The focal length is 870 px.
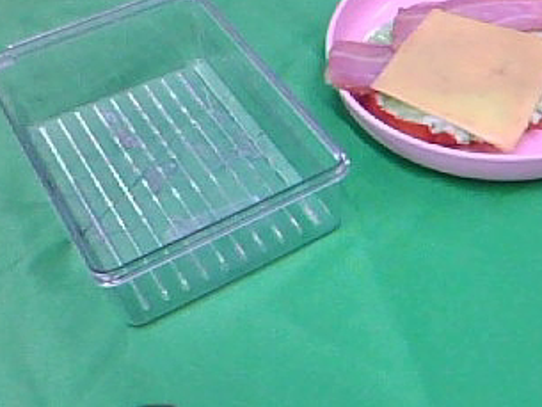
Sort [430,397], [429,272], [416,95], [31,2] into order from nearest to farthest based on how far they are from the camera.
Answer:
[430,397], [429,272], [416,95], [31,2]

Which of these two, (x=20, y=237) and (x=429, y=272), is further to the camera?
(x=20, y=237)

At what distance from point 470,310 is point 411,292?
31 millimetres

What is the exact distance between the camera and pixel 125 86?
0.568 metres

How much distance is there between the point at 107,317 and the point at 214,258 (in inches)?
2.43

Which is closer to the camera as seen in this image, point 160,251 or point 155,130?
point 160,251

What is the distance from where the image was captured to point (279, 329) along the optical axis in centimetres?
43.0

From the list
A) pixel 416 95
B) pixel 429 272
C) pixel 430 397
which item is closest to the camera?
pixel 430 397

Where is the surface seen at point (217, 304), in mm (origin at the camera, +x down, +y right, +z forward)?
(51, -26, 445)

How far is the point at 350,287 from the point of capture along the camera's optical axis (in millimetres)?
442

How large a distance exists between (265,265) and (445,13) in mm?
190

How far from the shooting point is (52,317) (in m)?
0.454

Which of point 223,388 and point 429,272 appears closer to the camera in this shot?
point 223,388

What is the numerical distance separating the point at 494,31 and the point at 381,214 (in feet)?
0.432

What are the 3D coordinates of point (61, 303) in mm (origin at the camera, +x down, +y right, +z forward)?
(50, -104, 459)

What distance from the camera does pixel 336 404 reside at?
39.8cm

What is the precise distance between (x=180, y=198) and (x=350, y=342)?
137 millimetres

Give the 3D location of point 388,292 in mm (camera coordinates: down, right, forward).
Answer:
(45, 59, 436)

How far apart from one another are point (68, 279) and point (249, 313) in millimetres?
98

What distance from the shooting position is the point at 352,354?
41.5 cm

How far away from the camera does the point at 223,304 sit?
0.445 metres

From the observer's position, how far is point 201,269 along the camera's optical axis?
436 mm

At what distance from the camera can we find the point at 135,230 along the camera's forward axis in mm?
486
